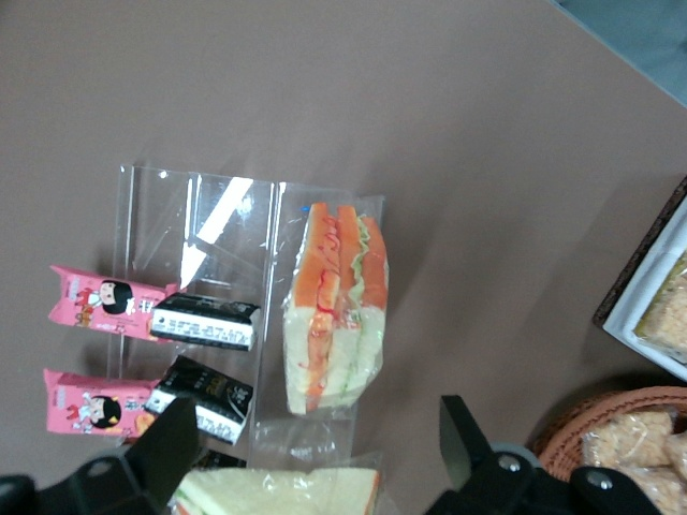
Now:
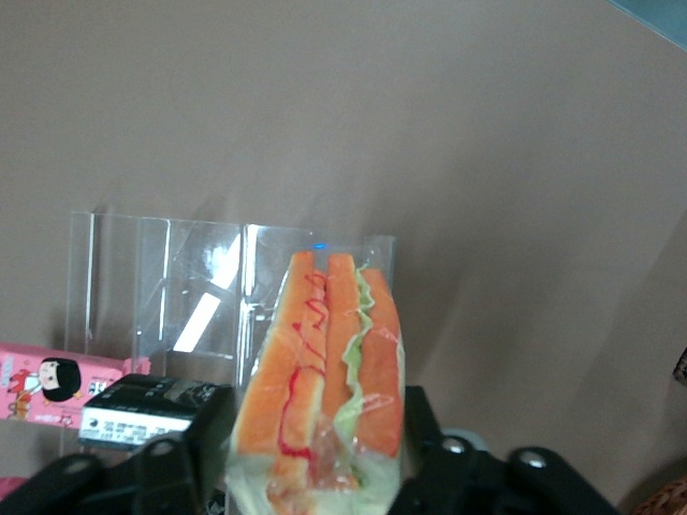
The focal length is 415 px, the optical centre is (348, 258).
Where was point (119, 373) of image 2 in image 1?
[163, 294]
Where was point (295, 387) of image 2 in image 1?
[324, 278]
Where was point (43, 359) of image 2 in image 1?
[103, 281]
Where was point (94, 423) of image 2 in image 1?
[162, 320]
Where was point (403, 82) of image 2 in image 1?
[397, 70]
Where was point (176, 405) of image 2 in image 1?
[220, 311]
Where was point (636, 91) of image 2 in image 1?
[584, 90]
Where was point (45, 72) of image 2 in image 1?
[94, 41]
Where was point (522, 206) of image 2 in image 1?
[487, 179]
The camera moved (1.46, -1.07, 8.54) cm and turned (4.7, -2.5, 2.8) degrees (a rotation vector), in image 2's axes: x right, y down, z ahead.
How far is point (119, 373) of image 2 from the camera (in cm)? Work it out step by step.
Same point in image 1: (163, 294)
Lens distortion: small
With the camera's turn undone = (163, 294) rotated by (-4.7, 2.5, -2.8) degrees = (185, 336)
Parallax in x = 185 − 119 = 66 px
Pixels from centre = 185 − 348 = -163 px
Depth = (focal length × move right − pixels from centre × move ahead) / parallax = (415 × 1.46 − (-163) × 8.54) / 66 = (605.9 − (-1392.02)) / 66 = 1997.92 / 66 = 30.3 cm
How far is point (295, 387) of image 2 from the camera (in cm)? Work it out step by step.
Same point in image 1: (324, 278)
Lens distortion: small
With the camera's turn undone = (324, 278) rotated by (-4.7, 2.5, -2.8) degrees = (344, 313)
Parallax in y = 313 − 387 = -74 px
Pixels from centre = 313 − 258 = 55 px
Depth = (focal length × move down − pixels from centre × move ahead) / parallax = (415 × (-1.07) − 55 × 8.54) / (-74) = (-444.05 − 469.7) / (-74) = -913.75 / (-74) = 12.3 cm
